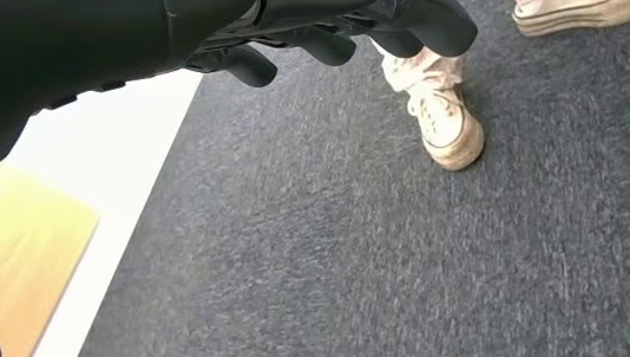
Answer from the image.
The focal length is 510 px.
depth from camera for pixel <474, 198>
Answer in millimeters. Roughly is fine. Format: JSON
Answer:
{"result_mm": 833}
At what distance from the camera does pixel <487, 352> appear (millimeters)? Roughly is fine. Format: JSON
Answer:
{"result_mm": 679}
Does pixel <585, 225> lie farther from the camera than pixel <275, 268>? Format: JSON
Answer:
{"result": false}
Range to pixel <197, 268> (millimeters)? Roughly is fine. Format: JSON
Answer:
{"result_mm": 1370}
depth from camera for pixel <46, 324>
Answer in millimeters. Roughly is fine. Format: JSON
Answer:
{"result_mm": 1648}
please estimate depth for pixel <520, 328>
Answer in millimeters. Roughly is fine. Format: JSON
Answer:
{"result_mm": 663}
